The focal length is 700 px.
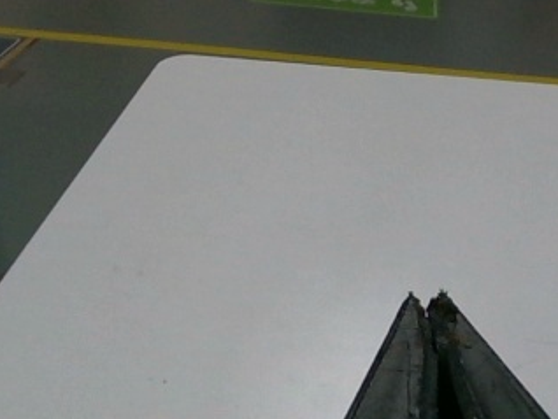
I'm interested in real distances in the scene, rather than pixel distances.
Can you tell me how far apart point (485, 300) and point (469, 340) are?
35.0 cm

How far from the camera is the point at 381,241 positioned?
0.473 meters

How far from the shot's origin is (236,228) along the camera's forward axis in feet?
1.594

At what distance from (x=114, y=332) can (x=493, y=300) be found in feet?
0.731

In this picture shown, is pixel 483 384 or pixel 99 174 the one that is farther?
pixel 99 174

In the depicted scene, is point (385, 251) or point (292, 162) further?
point (292, 162)

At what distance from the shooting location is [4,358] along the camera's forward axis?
390 millimetres

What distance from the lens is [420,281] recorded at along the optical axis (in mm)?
437

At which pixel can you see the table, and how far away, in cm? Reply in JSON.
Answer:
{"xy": [283, 204], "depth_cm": 51.0}

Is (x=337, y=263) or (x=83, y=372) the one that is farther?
(x=337, y=263)

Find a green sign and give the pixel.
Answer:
[346, 2]

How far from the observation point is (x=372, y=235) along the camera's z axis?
479mm

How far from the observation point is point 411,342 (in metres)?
0.087

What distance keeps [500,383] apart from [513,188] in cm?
47.4

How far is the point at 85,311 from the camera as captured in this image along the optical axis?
42.0cm

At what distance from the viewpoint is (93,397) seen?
367 mm

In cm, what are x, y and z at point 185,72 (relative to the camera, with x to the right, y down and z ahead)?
(-9.0, -13.4, 69.1)

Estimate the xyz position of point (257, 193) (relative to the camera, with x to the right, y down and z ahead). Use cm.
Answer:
(-1.5, -1.2, 52.1)
